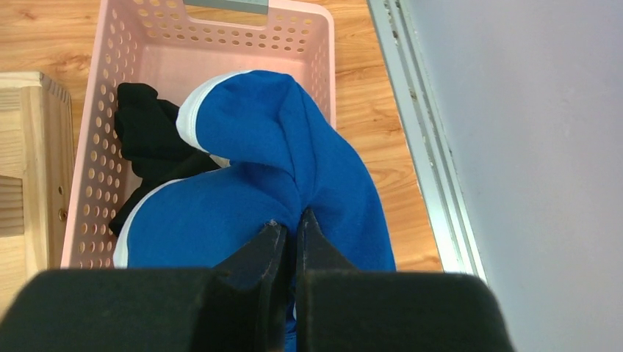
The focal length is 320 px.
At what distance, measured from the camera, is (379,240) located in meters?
0.146

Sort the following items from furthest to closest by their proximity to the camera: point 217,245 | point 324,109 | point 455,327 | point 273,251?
point 324,109 → point 217,245 → point 273,251 → point 455,327

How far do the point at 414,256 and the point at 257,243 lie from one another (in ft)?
1.029

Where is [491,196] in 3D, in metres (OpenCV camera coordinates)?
(0.235, 0.028, 0.405)

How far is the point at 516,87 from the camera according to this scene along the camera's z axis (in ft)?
1.124

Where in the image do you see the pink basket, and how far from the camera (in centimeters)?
(242, 33), 33.6 centimeters

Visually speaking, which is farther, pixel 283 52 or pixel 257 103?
pixel 283 52

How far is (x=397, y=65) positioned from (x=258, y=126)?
348 millimetres

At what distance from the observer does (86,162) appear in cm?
24.7

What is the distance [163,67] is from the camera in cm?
35.3

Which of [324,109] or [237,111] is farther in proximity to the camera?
[324,109]

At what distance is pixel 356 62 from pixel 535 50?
0.190 metres

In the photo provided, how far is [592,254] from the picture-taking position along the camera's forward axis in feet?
0.982

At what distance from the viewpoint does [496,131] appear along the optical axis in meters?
0.380

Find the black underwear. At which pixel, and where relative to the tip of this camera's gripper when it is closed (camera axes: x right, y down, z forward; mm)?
(143,132), offset (-131, -54, 112)

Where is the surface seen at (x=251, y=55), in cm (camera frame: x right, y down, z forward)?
(-6.8, -14.1, 37.3)

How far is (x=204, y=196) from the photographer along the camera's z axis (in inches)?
5.83

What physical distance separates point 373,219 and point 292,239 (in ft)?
0.175

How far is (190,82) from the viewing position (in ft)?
1.168

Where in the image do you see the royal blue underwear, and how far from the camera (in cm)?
(278,168), 13.9 cm
